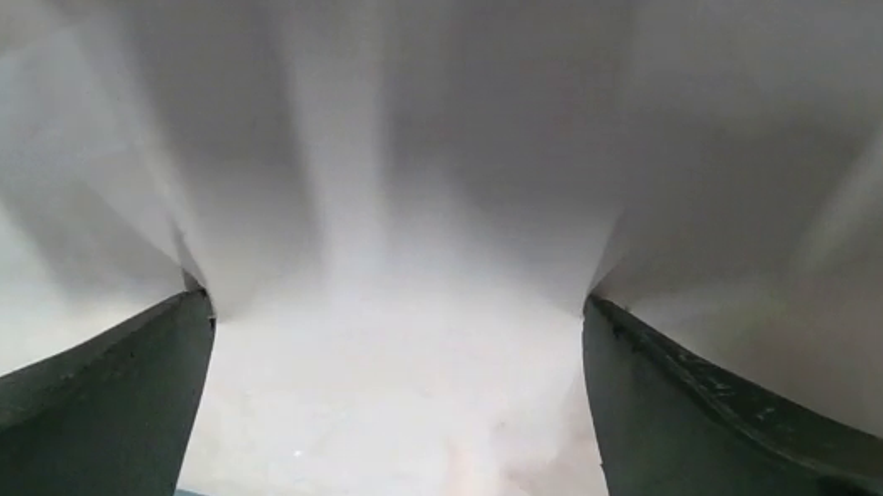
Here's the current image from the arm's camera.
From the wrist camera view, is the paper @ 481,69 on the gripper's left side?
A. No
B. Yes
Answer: A.
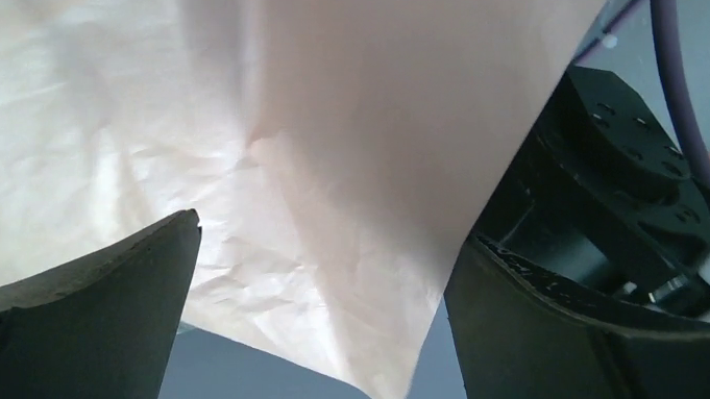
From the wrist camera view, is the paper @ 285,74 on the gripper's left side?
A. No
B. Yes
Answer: B.
